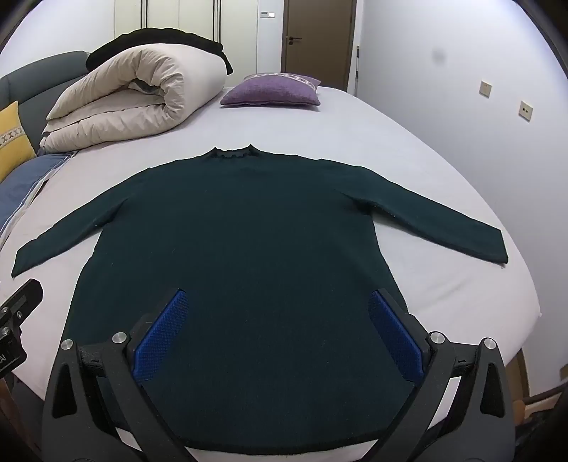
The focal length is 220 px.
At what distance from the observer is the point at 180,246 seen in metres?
0.30

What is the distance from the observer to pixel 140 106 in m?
0.62

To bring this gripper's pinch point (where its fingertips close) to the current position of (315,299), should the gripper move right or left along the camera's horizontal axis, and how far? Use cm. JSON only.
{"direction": "right", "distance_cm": 4.3}

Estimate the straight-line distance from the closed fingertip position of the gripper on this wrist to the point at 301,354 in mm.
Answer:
133

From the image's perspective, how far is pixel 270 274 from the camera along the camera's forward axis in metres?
0.28

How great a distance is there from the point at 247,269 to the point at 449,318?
1.104 feet

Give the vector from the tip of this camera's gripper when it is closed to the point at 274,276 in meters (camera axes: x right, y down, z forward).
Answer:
(-0.008, 0.026, 0.151)

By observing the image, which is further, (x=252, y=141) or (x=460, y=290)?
(x=252, y=141)

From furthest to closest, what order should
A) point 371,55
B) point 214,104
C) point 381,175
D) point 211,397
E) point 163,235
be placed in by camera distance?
point 371,55 > point 214,104 > point 381,175 > point 163,235 > point 211,397

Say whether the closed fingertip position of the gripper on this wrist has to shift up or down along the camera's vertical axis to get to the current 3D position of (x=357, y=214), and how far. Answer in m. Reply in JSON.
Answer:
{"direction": "up", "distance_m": 0.062}

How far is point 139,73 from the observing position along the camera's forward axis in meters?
0.53

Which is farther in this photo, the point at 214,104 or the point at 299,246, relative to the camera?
the point at 214,104

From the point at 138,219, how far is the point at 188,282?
183 millimetres

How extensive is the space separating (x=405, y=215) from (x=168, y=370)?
0.48 metres

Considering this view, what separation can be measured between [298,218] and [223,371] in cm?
25.3

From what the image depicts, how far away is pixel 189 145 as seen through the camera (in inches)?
24.64

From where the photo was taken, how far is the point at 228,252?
0.995 feet

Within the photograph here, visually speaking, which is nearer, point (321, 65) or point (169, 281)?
point (169, 281)

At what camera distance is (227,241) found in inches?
12.52

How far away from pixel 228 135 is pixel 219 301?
59.2 cm

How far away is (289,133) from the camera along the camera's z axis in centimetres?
70.3

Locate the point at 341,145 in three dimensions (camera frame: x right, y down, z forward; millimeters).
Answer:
(205, -275, 661)

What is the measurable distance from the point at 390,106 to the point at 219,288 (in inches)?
98.12

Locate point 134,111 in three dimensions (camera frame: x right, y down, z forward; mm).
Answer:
(-566, -455, 614)

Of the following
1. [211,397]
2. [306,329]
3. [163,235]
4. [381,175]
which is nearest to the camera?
[211,397]

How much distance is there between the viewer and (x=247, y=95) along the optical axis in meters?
0.89

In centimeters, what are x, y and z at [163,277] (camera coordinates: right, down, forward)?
(-15.7, 6.6, 25.9)
